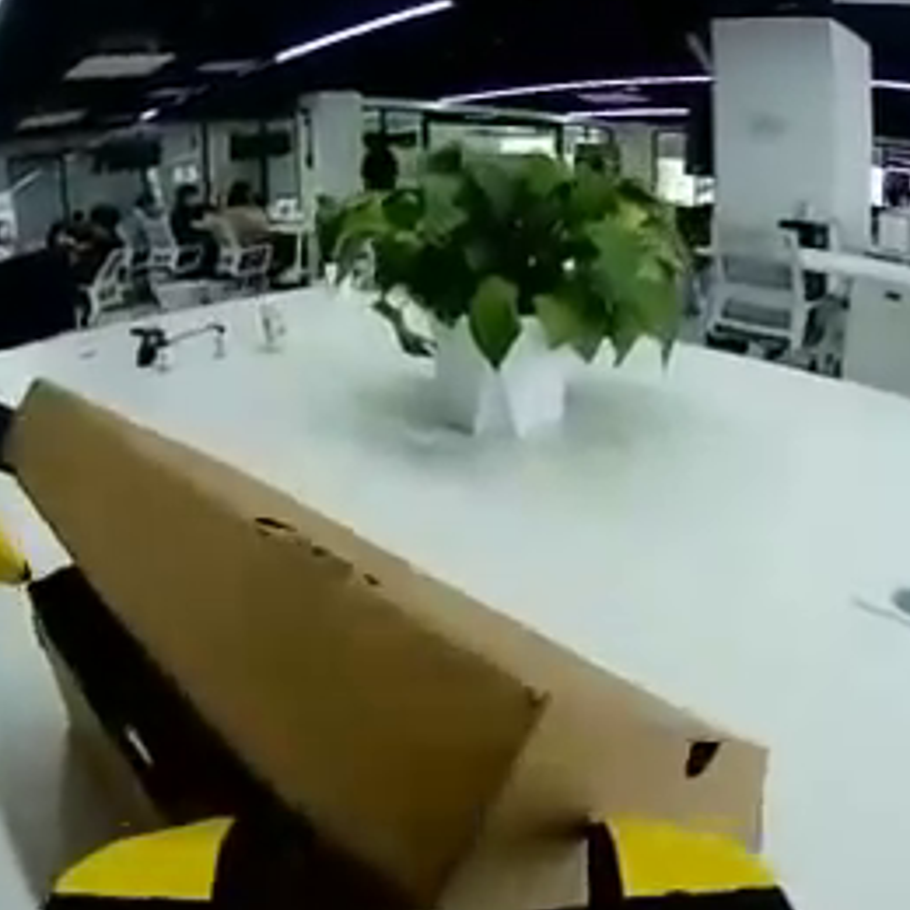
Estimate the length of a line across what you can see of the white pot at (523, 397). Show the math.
Real size ≈ 13.7 cm
Opposite edges: (439, 378), (568, 378)
Size in the image = 568 - 439 = 129 px
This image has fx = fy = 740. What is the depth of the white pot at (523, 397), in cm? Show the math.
Depth = focal length * real size / size in the image = 740 * 13.7 / 129 = 78.6 cm
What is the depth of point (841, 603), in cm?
43.5
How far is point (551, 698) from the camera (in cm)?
9.6
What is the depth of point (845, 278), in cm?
273.1
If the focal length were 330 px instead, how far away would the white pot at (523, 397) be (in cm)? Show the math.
Depth = focal length * real size / size in the image = 330 * 13.7 / 129 = 35.0 cm
